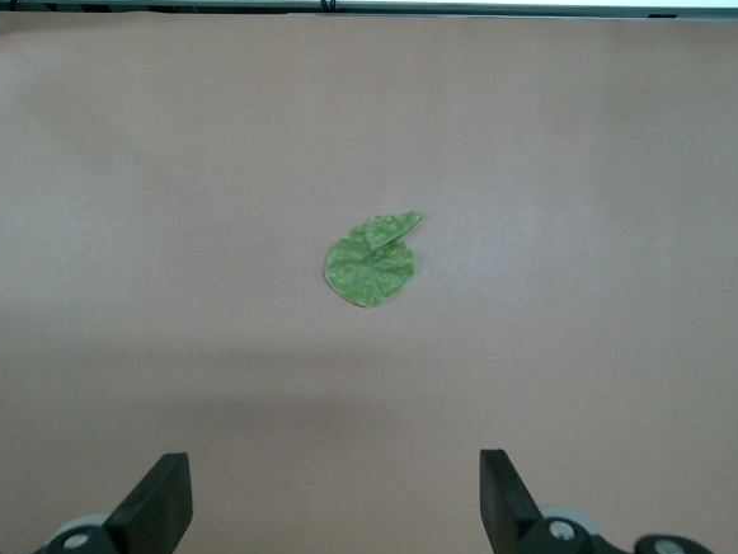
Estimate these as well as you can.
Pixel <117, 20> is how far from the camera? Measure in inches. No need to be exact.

Depth: 26 in.

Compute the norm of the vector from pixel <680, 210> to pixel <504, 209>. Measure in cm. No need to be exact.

About 23 cm.

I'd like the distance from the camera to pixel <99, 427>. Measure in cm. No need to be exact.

Pixel <99, 427> sits about 67 cm away.

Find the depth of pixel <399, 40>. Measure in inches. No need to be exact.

Somewhere near 26 in.

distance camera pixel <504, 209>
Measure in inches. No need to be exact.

Around 25 in.

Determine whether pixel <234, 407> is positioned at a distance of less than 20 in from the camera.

No.

